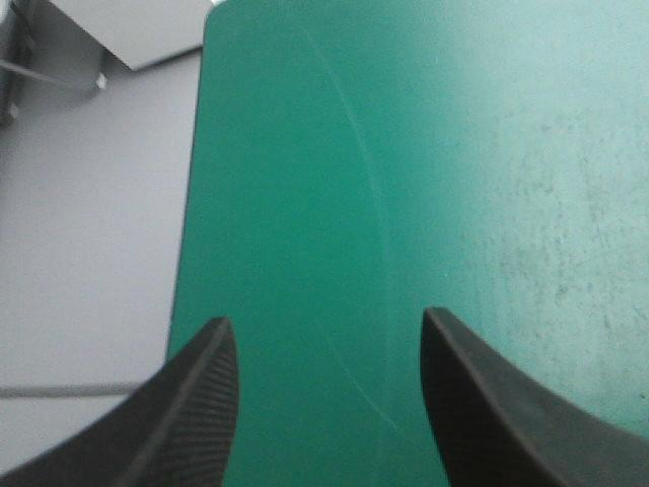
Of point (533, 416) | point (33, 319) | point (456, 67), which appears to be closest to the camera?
point (533, 416)

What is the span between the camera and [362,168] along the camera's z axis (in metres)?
0.438

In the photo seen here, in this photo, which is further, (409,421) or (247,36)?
(247,36)

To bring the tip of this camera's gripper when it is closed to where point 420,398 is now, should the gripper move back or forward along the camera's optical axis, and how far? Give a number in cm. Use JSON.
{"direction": "forward", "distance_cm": 23.9}

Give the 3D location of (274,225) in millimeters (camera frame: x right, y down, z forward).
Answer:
(-42, 7, 449)

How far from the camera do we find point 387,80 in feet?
1.510

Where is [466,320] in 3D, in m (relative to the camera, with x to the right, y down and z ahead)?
(0.106, 0.074, 0.366)

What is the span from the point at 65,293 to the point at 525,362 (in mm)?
589

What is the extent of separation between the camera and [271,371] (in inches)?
15.90

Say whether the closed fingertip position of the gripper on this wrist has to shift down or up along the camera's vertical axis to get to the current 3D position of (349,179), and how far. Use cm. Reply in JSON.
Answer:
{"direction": "up", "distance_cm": 6.6}

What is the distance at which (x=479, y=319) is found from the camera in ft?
1.191

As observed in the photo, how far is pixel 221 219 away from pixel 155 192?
0.793 feet

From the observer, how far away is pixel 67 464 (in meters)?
0.067

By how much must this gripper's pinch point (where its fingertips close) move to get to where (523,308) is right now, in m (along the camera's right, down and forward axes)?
(0.141, 0.032, 0.235)

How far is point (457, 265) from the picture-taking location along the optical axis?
381mm

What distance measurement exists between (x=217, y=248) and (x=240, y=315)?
6.9cm

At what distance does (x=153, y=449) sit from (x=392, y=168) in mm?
376

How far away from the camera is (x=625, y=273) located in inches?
13.45

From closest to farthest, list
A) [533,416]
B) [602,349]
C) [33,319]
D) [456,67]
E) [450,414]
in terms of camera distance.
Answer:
[533,416] < [450,414] < [602,349] < [456,67] < [33,319]

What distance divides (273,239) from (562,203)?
233 millimetres

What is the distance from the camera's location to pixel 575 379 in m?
0.331

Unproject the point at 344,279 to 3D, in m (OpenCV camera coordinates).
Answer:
(0.019, 0.050, 0.410)

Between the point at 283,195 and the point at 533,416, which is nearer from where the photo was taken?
the point at 533,416

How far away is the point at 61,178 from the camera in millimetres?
756

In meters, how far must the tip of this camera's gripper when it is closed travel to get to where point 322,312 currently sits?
0.289

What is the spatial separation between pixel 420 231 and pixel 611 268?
0.133m
